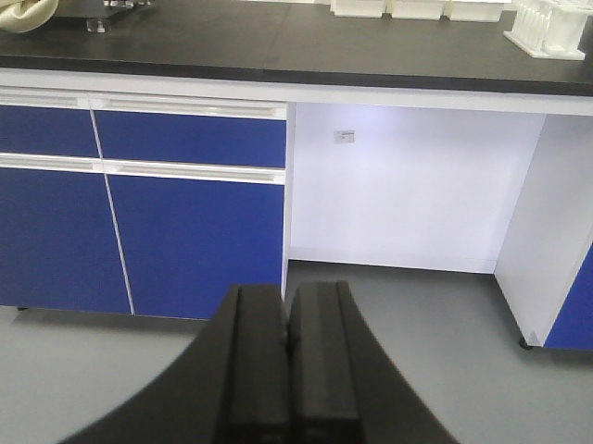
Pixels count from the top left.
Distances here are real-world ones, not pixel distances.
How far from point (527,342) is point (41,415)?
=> The distance is about 1187 millimetres.
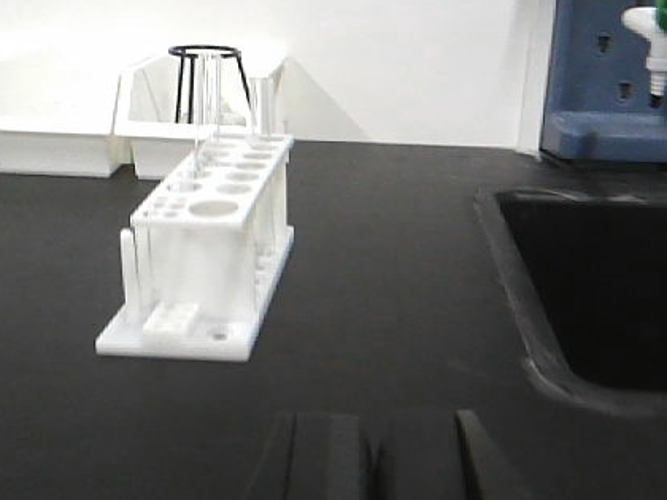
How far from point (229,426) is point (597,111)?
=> The distance is about 735 millimetres.
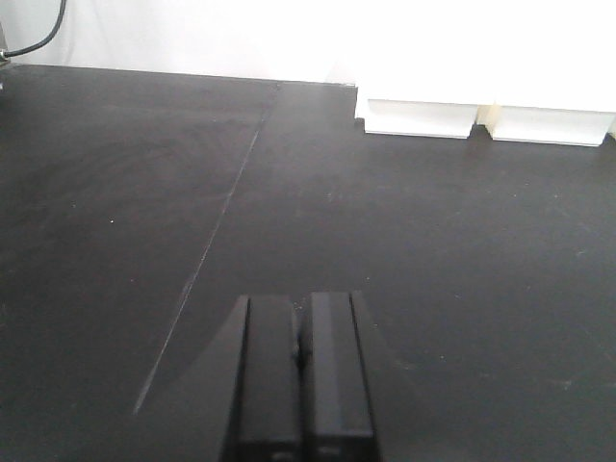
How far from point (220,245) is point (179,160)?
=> The distance is about 170 millimetres.
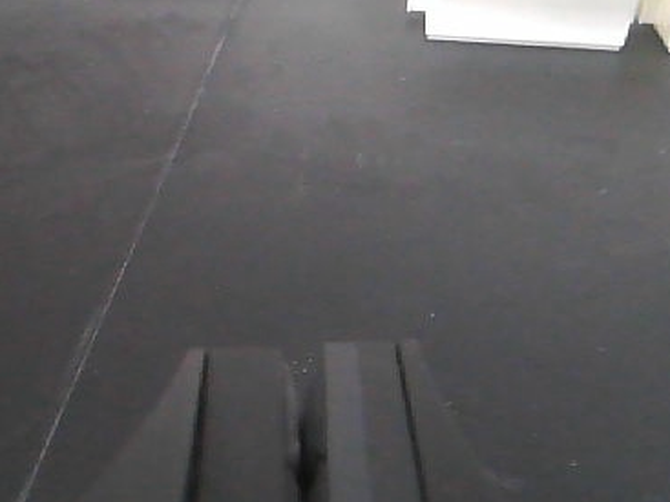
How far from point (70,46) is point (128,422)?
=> The distance is about 329 millimetres.
